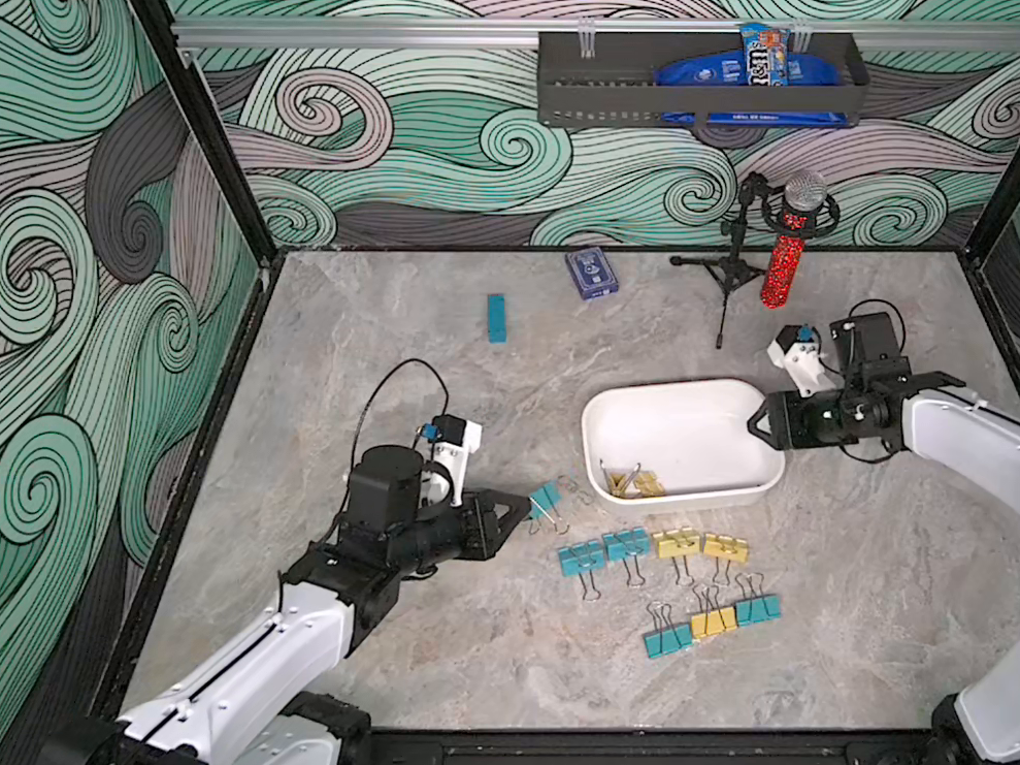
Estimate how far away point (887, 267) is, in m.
1.22
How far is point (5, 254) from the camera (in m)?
0.72
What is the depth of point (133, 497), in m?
0.93
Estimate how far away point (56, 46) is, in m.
0.80
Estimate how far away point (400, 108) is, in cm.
108.5
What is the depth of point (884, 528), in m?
0.93
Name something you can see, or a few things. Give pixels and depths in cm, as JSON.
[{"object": "black microphone tripod stand", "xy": [747, 217], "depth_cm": 104.7}, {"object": "blue card box", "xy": [594, 276], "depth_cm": 118.0}, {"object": "red glitter microphone", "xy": [808, 190], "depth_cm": 92.0}, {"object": "blue package in shelf", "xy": [728, 67], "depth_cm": 93.8}]
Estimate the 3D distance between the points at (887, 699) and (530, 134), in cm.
85.3
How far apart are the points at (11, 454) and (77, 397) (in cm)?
10.2
